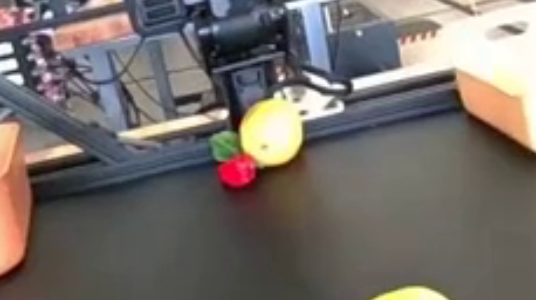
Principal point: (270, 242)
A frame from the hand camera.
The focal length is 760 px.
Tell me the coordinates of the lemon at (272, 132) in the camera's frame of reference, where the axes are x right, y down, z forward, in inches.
0.2, -3.7, 26.6
